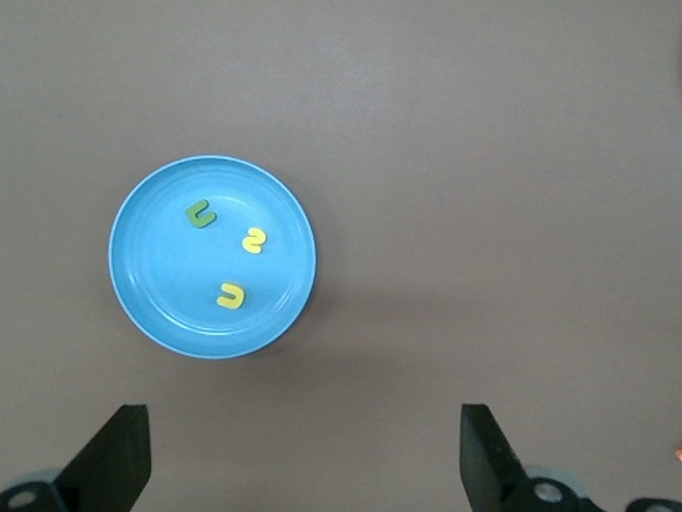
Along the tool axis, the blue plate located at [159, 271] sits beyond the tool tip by 36 centimetres.
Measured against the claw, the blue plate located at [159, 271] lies left.
